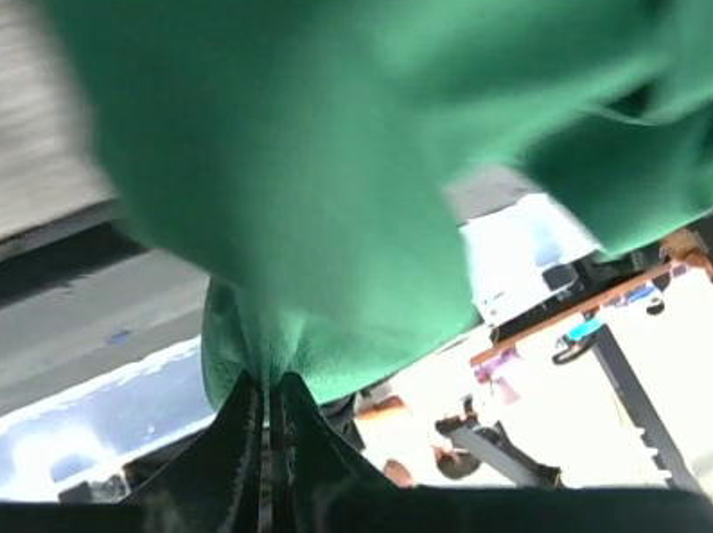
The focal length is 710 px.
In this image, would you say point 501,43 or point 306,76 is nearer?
point 306,76

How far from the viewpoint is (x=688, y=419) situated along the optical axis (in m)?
3.613

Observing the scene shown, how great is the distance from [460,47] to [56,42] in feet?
0.230

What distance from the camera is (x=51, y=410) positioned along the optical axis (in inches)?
10.86

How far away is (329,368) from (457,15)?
74 mm

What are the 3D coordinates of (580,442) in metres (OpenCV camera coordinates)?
(1.030, 0.816, 3.352)

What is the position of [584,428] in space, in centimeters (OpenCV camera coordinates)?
(105.3, 75.4, 337.7)

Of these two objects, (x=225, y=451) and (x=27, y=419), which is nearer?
(x=225, y=451)

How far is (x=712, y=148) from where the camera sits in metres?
0.209

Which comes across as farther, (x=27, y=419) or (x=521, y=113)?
(x=27, y=419)

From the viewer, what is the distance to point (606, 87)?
159 millimetres

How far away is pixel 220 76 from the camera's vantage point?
0.322ft

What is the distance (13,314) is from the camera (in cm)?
17.2

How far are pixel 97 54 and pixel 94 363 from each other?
17.2 centimetres

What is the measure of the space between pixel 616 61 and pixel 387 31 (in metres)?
0.070

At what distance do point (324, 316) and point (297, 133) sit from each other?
0.134 ft

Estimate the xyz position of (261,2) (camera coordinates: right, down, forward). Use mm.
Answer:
(-13, -35, 92)

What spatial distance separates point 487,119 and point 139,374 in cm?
20.2

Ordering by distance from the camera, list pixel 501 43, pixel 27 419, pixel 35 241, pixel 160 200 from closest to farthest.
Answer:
pixel 160 200
pixel 501 43
pixel 35 241
pixel 27 419

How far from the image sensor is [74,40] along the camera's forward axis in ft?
0.292

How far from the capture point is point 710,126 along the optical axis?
0.205 meters

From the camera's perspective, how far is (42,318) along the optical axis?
183 millimetres

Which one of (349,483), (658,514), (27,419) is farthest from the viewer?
(27,419)
